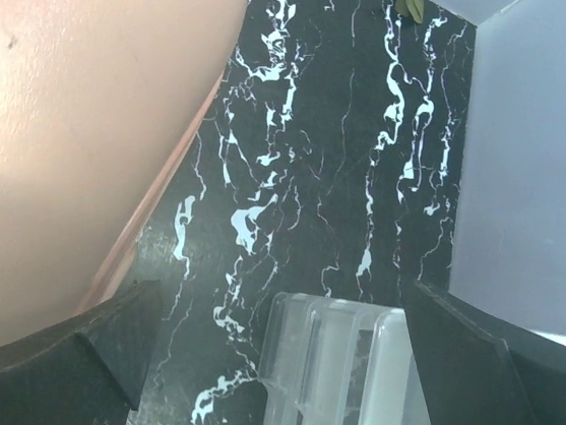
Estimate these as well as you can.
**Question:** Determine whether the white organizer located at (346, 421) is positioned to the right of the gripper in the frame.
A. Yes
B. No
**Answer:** A

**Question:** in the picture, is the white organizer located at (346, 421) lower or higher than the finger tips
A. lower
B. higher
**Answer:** A

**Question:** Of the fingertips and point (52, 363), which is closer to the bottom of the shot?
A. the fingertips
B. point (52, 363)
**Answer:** B

